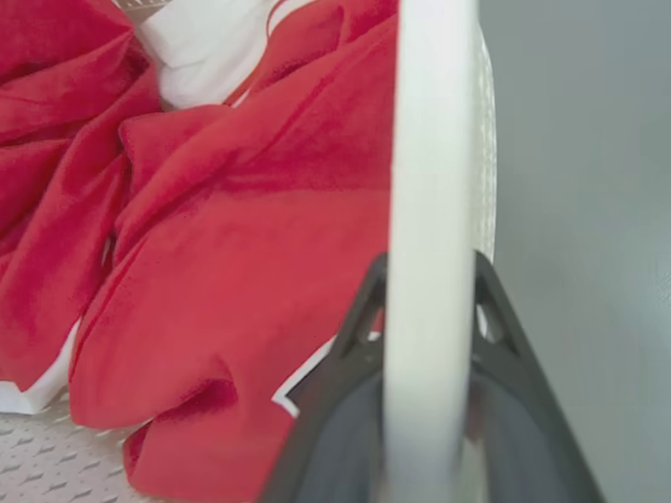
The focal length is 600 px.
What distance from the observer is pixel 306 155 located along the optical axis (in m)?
0.200

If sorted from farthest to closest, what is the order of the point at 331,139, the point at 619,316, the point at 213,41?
the point at 619,316, the point at 213,41, the point at 331,139

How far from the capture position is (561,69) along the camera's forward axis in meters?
0.389

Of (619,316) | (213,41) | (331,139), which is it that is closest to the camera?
(331,139)

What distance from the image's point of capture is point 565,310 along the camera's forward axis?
383mm

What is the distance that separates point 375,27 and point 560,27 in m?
0.265

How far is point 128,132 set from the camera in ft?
0.784

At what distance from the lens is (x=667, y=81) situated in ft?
1.187

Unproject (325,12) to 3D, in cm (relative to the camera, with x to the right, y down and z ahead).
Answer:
(-0.3, -7.9, 19.2)

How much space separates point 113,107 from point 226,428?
133 mm

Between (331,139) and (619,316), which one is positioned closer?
(331,139)

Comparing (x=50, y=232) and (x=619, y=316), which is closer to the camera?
(x=50, y=232)

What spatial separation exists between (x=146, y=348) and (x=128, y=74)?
111 millimetres

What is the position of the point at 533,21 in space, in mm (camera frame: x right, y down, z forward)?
(141, -164, 399)

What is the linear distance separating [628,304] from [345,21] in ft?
0.919

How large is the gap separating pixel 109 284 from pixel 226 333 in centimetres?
6.7

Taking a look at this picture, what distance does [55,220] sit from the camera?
0.761 feet

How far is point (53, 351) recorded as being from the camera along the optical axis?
9.89 inches

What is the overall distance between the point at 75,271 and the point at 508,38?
0.320 metres

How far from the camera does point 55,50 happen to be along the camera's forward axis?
0.227 metres

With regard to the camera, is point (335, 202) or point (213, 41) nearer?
point (335, 202)

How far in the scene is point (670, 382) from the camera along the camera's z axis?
35.7 cm

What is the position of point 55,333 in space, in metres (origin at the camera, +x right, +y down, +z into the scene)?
(-0.110, 0.032, 0.248)
